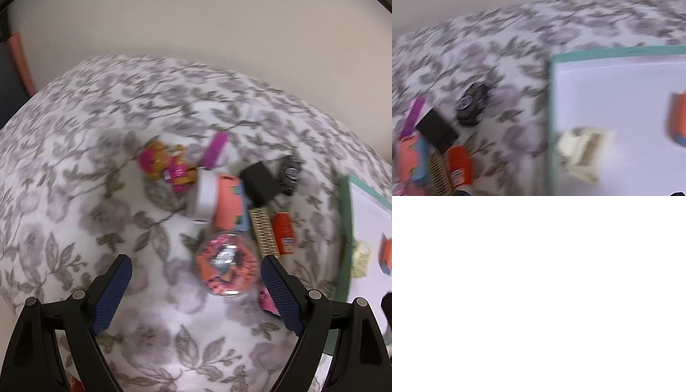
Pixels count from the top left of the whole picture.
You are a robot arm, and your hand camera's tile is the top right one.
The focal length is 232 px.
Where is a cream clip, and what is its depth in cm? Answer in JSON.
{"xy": [584, 151], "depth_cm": 21.4}
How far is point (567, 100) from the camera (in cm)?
28.4
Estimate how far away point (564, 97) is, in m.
0.29
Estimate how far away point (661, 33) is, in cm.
34.6
